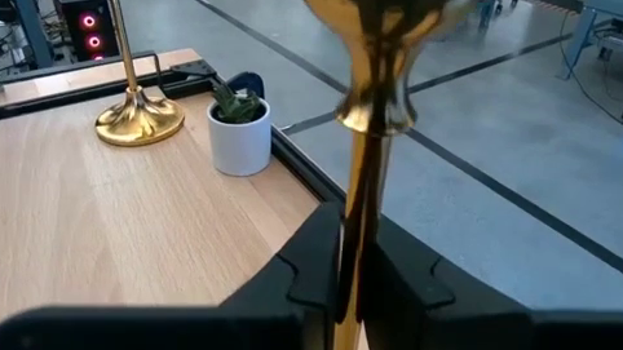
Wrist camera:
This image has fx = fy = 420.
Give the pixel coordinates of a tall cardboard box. I don't see a tall cardboard box.
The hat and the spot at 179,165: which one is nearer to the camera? The camera can't see the hat from here.
